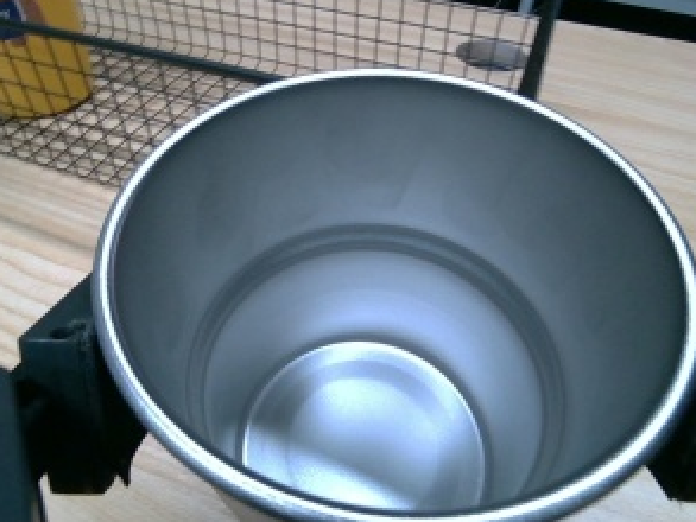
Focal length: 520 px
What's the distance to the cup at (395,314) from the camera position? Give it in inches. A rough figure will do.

About 5 inches.

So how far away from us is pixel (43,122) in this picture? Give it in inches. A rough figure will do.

It's roughly 11 inches from the lens.

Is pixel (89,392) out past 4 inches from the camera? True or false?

false

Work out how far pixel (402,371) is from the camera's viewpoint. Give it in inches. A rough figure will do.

It's about 5 inches away.

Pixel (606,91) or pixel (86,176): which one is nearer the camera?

Pixel (86,176) sits closer.

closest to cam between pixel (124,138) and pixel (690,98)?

Looks like pixel (124,138).

